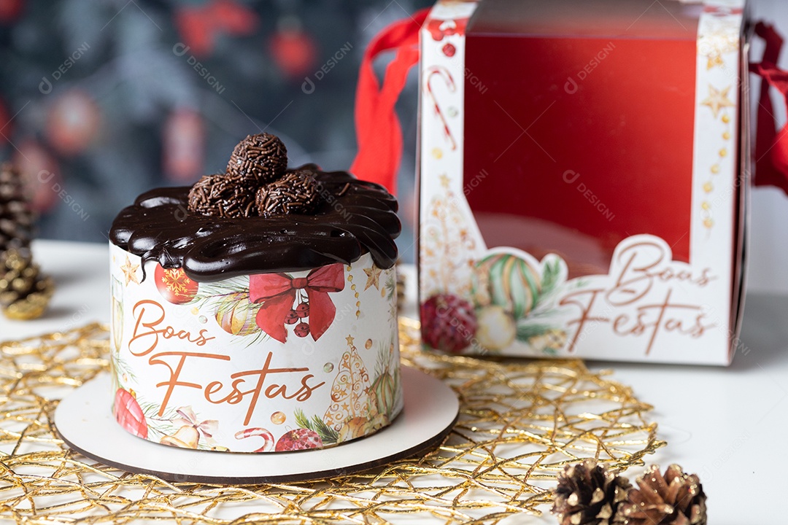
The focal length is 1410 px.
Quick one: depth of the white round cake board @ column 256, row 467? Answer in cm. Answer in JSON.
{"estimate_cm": 54.2}

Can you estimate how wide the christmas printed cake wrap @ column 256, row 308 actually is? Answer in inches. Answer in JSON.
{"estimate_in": 5.2}

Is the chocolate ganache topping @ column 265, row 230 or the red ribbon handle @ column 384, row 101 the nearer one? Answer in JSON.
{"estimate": "chocolate ganache topping"}

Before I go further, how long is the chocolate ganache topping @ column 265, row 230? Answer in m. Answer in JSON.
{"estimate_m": 0.114}

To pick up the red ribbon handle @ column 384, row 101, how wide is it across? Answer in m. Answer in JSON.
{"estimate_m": 0.020}

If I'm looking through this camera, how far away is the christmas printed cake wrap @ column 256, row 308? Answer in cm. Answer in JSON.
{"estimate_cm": 54.3}

